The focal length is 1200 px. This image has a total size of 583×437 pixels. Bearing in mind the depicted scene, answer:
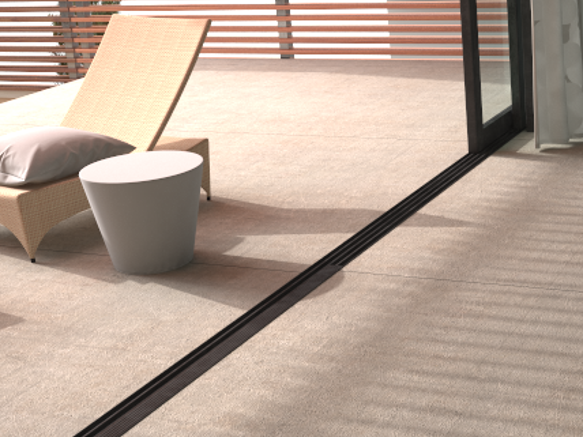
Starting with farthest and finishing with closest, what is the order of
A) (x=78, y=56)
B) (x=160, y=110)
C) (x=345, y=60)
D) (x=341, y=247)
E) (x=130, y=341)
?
(x=78, y=56)
(x=345, y=60)
(x=160, y=110)
(x=341, y=247)
(x=130, y=341)

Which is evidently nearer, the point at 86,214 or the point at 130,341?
the point at 130,341

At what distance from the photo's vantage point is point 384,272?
442 centimetres

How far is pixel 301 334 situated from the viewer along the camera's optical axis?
3.95 metres

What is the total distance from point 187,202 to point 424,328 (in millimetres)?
1220

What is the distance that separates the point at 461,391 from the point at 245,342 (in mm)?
813

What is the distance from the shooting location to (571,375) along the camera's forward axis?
3.44 metres

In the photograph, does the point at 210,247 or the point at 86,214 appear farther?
the point at 86,214

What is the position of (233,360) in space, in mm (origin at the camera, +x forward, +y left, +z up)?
(3809, 175, -438)

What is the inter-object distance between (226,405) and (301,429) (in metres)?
0.29

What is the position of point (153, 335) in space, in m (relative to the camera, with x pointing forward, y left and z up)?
(4.13, 0.46, -0.39)

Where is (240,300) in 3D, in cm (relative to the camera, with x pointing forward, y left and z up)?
(436, 18, -29)

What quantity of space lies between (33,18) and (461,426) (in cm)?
791

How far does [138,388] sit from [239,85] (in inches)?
192

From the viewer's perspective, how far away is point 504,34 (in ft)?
20.4

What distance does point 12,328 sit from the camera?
4324 millimetres

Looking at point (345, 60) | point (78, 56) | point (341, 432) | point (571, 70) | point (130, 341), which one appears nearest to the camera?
point (341, 432)

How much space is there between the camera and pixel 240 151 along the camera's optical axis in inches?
256

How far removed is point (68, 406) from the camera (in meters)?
3.67

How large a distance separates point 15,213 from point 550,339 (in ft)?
7.59

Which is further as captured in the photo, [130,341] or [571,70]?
[571,70]

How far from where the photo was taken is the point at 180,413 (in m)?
3.49

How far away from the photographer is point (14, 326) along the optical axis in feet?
14.3
